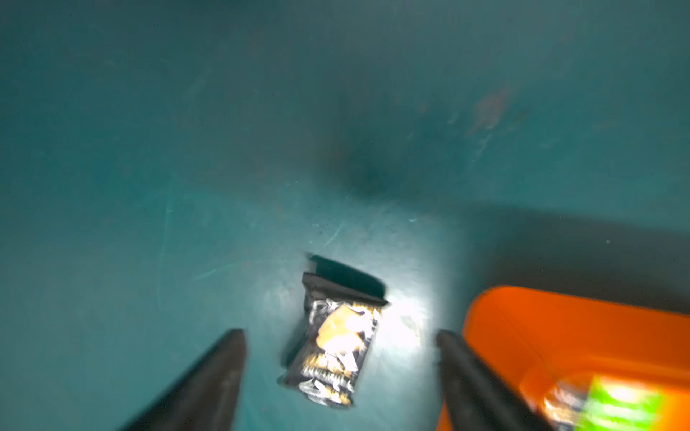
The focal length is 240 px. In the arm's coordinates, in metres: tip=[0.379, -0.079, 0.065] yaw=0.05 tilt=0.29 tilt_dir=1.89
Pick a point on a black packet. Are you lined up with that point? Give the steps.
Black packet: pixel (343, 311)
Spot straight below the gripper: (348, 289)
Offset right in the picture ≈ -0.003 m
Offset up in the picture ≈ -0.011 m
Picture right, in the arm's axes = (cos(yaw), sin(yaw)) = (cos(0.05), sin(0.05)) = (0.999, 0.050)
Picture up, in the arm's axes = (-sin(yaw), cos(yaw)) = (-0.050, 0.999)
Move = offset right · picture right + offset up · picture up = -0.003 · (0.999, 0.050) + (-0.011) · (-0.050, 0.999) = (-0.002, -0.011) m
Goal = tip + move = (0.379, -0.079) + (-0.002, -0.011) = (0.377, -0.090) m
Distance to move = √((-0.002)² + (-0.011)²) = 0.011 m
Lined up (within 0.02 m)? 0.011 < 0.02, so yes
